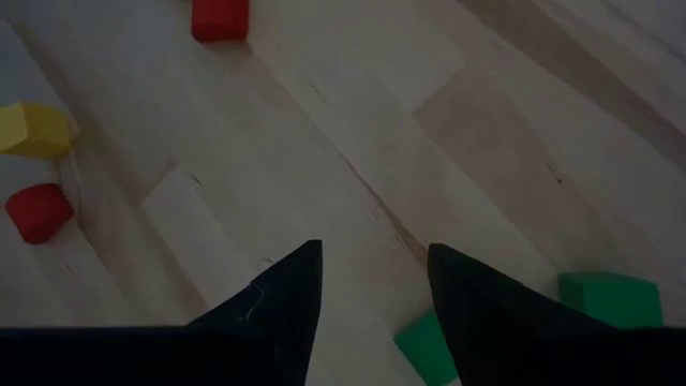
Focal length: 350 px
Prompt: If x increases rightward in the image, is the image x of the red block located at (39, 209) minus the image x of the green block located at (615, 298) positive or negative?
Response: negative

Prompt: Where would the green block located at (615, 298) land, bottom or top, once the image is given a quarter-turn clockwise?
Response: bottom

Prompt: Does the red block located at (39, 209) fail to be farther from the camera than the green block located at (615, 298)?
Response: no

